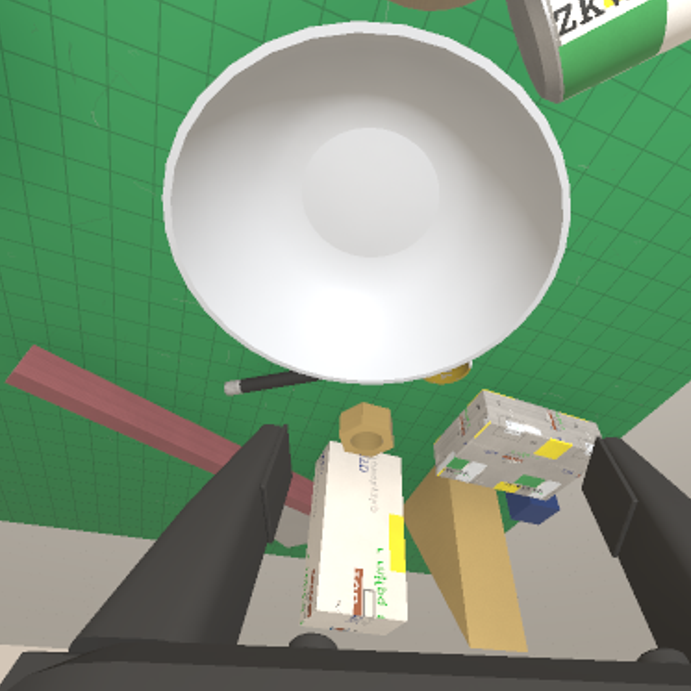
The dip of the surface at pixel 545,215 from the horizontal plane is 67 degrees.
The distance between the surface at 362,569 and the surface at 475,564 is 83 mm.
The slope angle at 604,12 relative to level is 5 degrees.
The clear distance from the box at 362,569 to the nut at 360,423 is 18 mm.
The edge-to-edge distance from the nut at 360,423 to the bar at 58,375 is 79 mm.
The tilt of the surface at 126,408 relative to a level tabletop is 90 degrees.
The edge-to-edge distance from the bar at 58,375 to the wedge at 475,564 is 45 mm.
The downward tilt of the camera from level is 46 degrees.
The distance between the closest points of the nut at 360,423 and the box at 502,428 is 42 mm.
